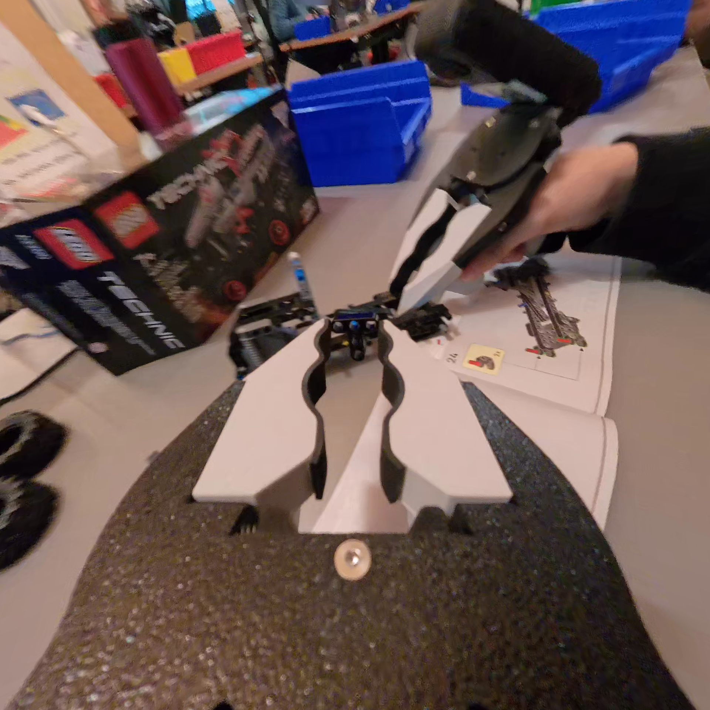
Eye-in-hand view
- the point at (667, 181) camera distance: 0.20m
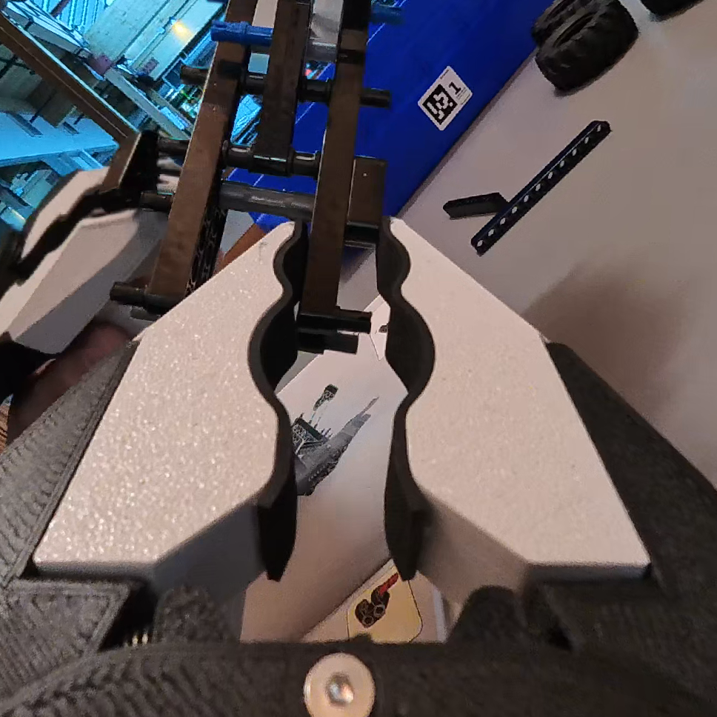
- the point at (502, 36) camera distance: 0.44m
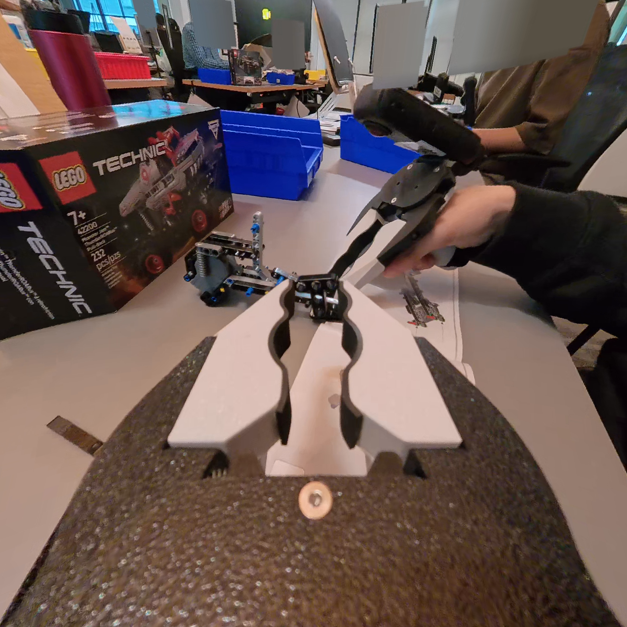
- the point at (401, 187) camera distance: 0.26m
